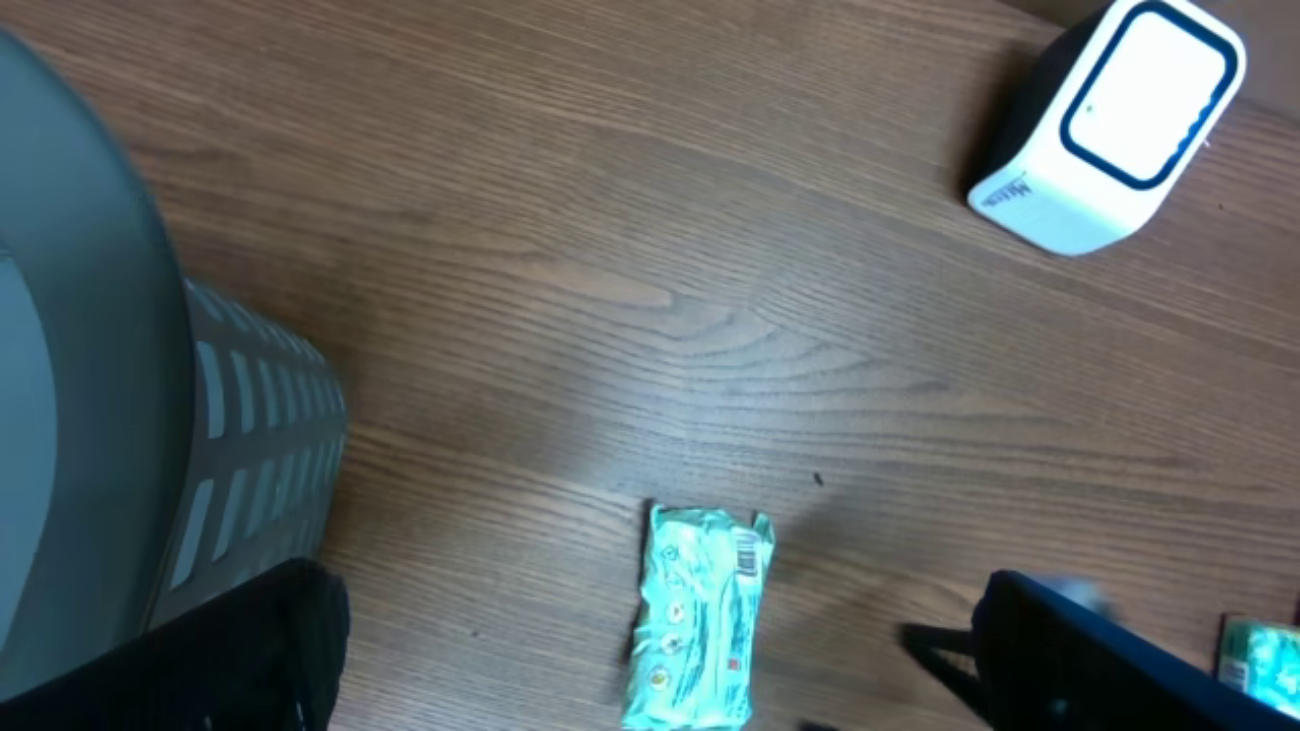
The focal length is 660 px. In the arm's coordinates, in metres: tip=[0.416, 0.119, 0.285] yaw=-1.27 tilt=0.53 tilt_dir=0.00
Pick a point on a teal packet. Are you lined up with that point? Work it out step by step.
Teal packet: at (705, 551)
Spot straight below the gripper: (566, 449)
Error right in the image ~ 0.077 m
Error up in the image ~ -0.056 m
Image right, in the arm's axes = (cos(yaw), sin(yaw)) = (cos(-1.27), sin(-1.27)) = (0.296, -0.955)
Image up, in the arm's axes = (-sin(yaw), cos(yaw)) = (0.955, 0.296)
Move = error right * image right + error up * image up = 0.077 * (0.296, -0.955) + (-0.056) * (0.955, 0.296) = (-0.031, -0.090) m
Goal = tip + move = (0.416, 0.119) + (-0.031, -0.090) = (0.385, 0.029) m
Distance to move = sqrt((-0.031)**2 + (-0.090)**2) = 0.095 m
Lined up (within 0.02 m)? 0.095 >= 0.02, so no
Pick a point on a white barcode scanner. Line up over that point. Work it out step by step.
White barcode scanner: at (1134, 80)
Spot straight below the gripper: (566, 449)
Error right in the image ~ 0.301 m
Error up in the image ~ 0.205 m
Image right, in the arm's axes = (cos(yaw), sin(yaw)) = (cos(-1.27), sin(-1.27)) = (0.296, -0.955)
Image up, in the arm's axes = (-sin(yaw), cos(yaw)) = (0.955, 0.296)
Move = error right * image right + error up * image up = 0.301 * (0.296, -0.955) + 0.205 * (0.955, 0.296) = (0.285, -0.227) m
Goal = tip + move = (0.416, 0.119) + (0.285, -0.227) = (0.701, -0.108) m
Distance to move = sqrt(0.285**2 + (-0.227)**2) = 0.364 m
Lined up before the move (within 0.02 m)? 0.364 >= 0.02, so no
